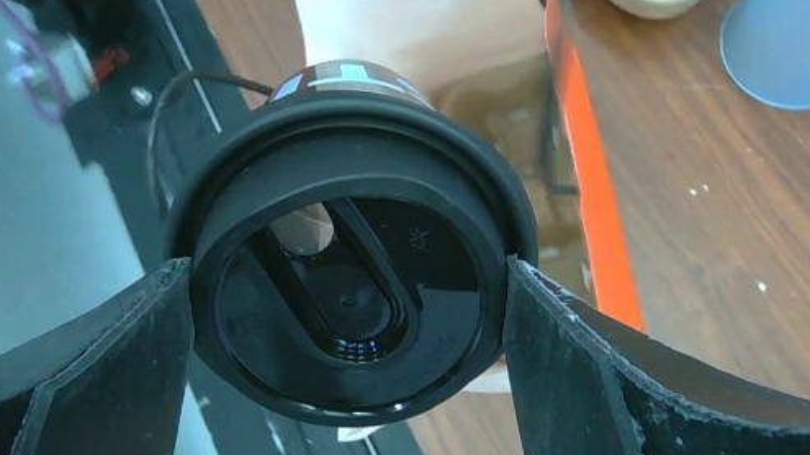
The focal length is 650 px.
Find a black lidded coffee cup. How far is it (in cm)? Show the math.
Pixel: (352, 259)
Edges: (211, 154), (491, 363)
Apparent size = sqrt((491 - 211)^2 + (363 - 154)^2) = 349 px
Real size: about 7.8 cm
Distance = focal length * real size / apparent size = 650 * 7.8 / 349 = 14.5 cm
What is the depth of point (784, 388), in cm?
46.4
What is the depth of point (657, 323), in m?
0.487
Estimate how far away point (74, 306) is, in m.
0.565
